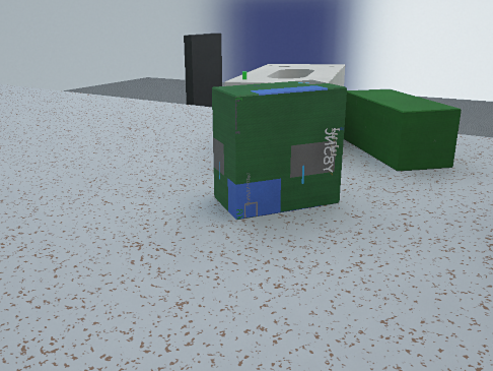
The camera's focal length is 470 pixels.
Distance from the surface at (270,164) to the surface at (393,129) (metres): 0.146 m
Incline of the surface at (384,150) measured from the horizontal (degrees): 90 deg
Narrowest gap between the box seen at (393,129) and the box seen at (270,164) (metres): 0.081 m
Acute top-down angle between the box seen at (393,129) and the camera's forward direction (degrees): 12 deg
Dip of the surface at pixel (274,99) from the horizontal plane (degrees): 88 deg
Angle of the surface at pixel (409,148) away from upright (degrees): 0 deg
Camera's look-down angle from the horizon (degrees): 20 deg
